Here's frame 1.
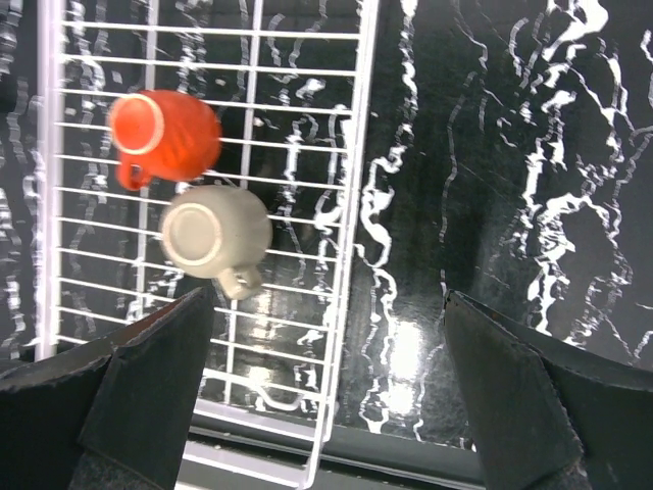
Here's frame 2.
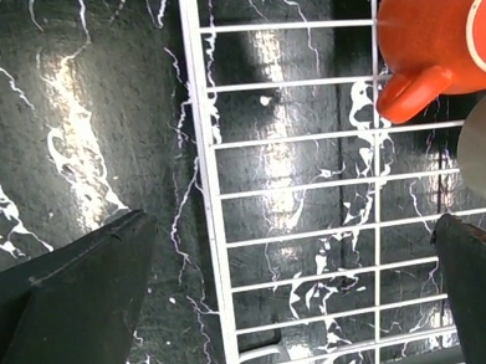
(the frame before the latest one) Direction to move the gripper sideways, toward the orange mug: left.
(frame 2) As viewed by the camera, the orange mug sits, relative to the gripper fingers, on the right.
